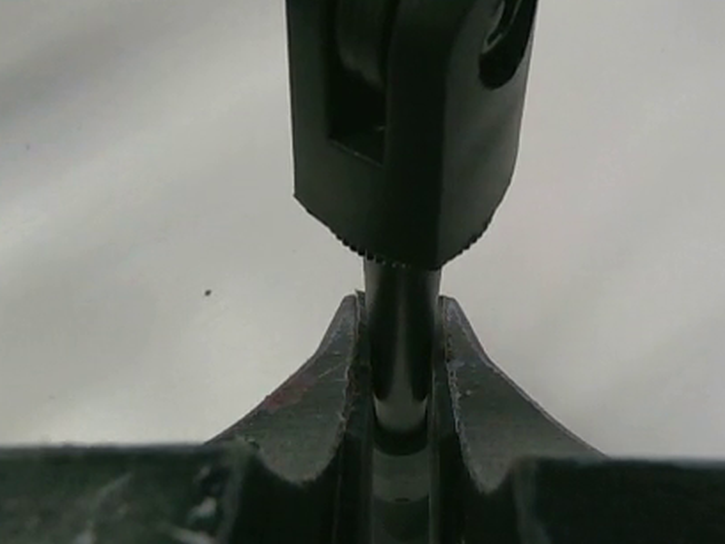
**Question:** I'd like the distance from the camera to the point at (468, 204).
**Answer:** 8.9 cm

**Question:** More than 90 cm between the camera and the point at (142, 358)?
**Answer:** nope

**Question:** Assess if the point at (227, 358) is at a larger distance from the camera than the point at (495, 101).
**Answer:** yep

